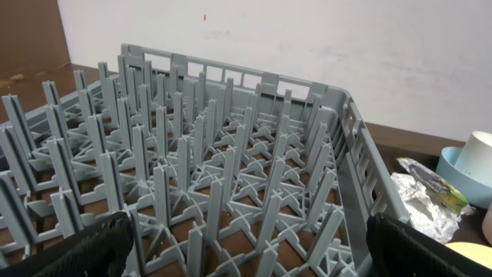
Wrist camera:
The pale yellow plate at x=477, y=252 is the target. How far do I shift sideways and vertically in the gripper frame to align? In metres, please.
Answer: 0.27 metres right and 0.18 metres down
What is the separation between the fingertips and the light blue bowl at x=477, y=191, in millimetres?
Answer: about 448 millimetres
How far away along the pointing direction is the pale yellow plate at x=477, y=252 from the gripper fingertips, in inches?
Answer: about 5 inches
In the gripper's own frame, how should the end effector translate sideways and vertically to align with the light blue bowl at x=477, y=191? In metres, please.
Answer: 0.35 metres right and 0.16 metres down
